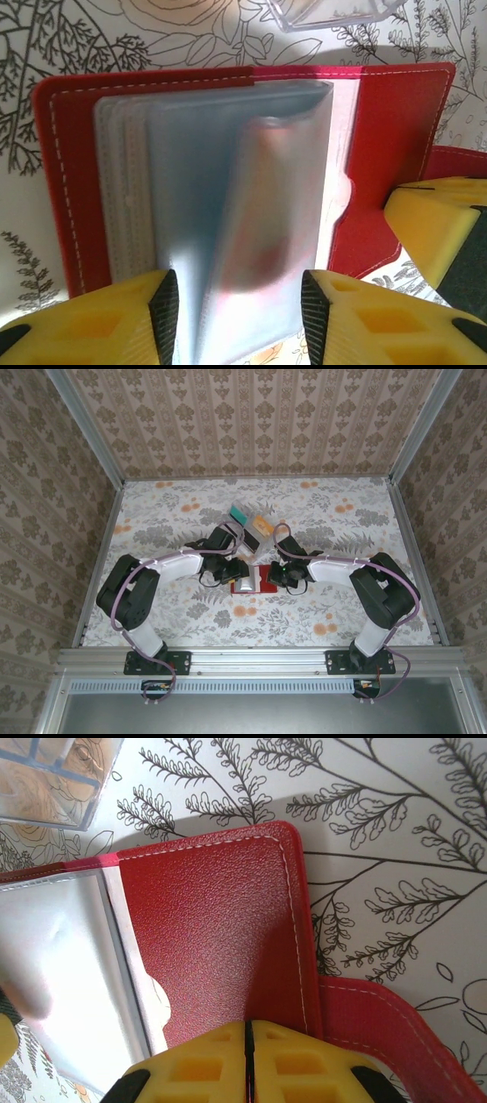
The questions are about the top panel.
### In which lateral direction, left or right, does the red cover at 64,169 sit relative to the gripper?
It's left for the red cover at 64,169.

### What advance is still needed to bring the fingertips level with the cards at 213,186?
Roughly 0.9 cm.

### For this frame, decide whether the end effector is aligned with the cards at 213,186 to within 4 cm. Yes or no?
yes

